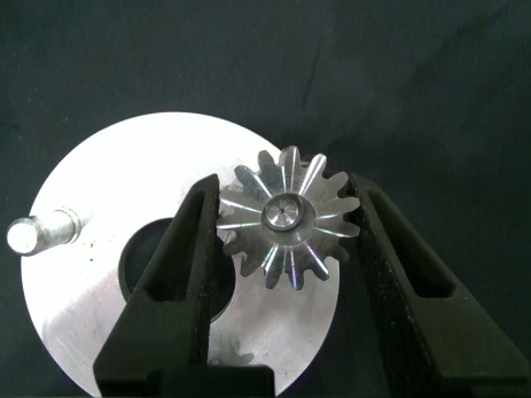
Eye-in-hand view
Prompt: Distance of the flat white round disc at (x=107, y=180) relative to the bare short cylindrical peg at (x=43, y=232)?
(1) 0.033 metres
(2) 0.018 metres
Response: 1

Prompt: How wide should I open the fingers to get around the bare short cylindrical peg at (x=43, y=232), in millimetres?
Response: 14 millimetres

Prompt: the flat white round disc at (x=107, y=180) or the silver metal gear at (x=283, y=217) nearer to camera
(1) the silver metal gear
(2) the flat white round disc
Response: 1

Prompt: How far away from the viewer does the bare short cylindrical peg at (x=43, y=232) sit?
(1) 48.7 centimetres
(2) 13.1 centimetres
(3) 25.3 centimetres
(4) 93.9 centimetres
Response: 2

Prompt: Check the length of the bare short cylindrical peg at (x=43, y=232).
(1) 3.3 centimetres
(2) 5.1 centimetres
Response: 1

